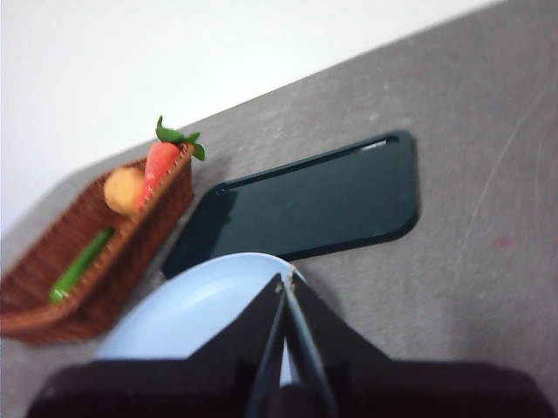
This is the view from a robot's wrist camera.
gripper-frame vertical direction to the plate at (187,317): down
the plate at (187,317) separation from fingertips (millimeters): 251
